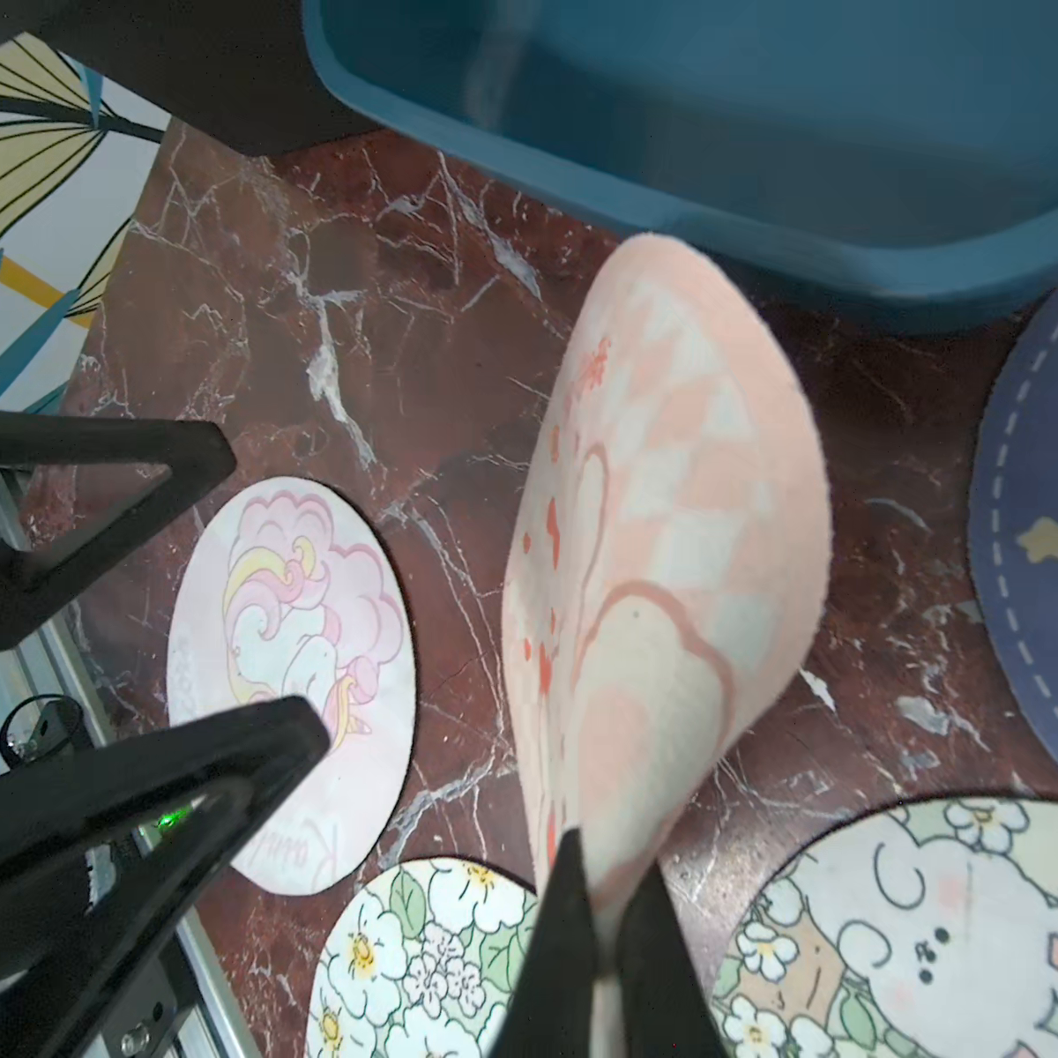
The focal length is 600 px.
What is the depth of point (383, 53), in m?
0.20
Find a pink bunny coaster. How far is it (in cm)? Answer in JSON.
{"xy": [673, 548], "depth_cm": 8.4}
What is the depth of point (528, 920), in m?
0.21
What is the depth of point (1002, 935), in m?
0.15
